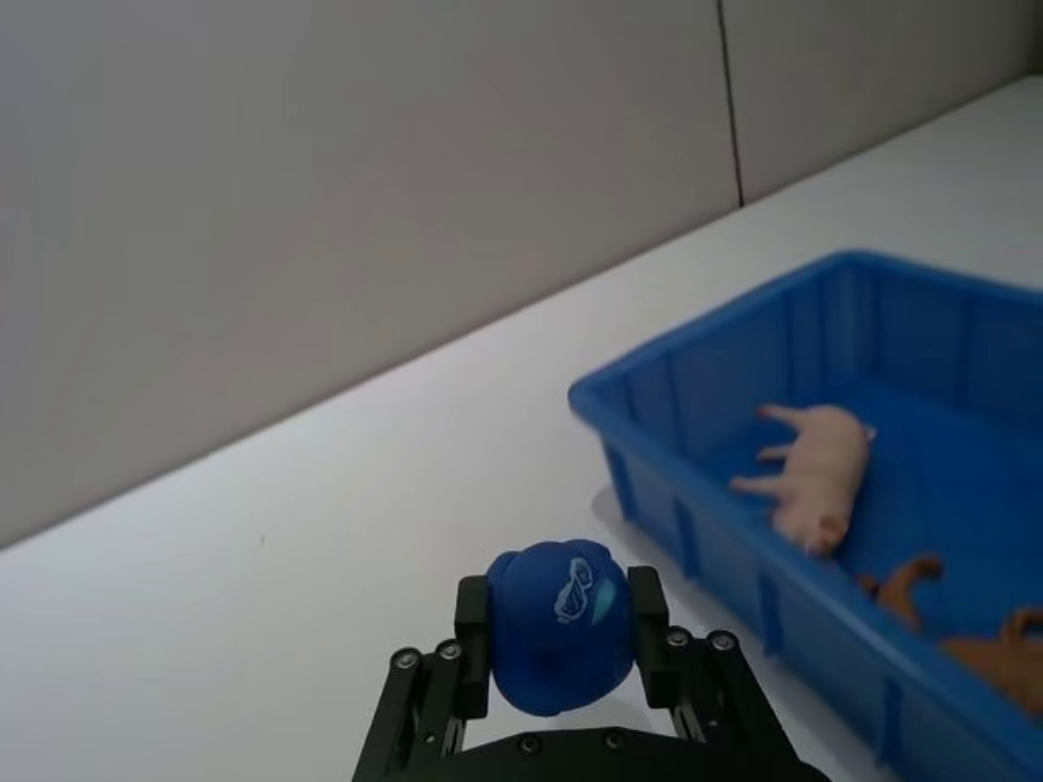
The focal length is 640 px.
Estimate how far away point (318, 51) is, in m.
0.410
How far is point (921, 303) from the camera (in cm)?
29.0
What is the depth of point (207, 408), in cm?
44.3
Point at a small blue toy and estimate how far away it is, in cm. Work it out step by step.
Location: (559, 626)
Endpoints: (557, 540), (567, 711)
Apparent size = sqrt((567 - 557)^2 + (711 - 540)^2) = 171 px
True size ≈ 4.2 cm
Depth = focal length * true size / apparent size = 640 * 4.2 / 171 = 15.7 cm
